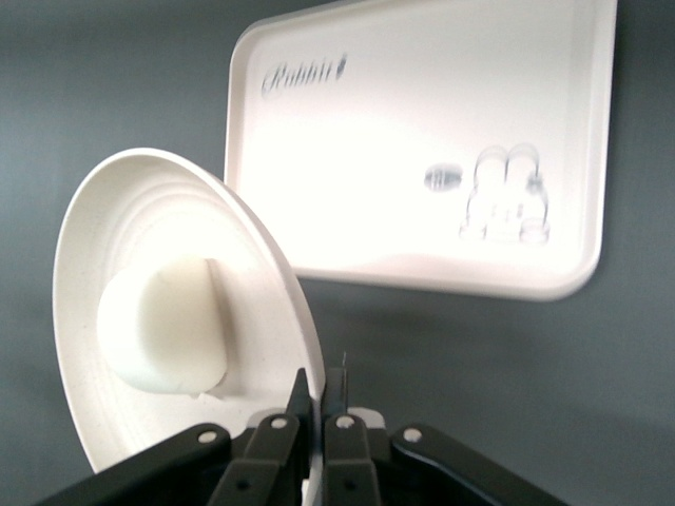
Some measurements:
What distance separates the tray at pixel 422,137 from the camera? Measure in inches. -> That's 12.2 inches.
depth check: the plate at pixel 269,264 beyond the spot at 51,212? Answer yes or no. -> no
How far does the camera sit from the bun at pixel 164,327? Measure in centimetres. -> 16.0 centimetres.
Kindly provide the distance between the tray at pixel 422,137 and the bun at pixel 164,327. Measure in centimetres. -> The distance is about 23.2 centimetres.
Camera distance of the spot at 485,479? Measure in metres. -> 0.093 metres from the camera.
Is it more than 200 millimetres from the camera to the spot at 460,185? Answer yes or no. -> yes
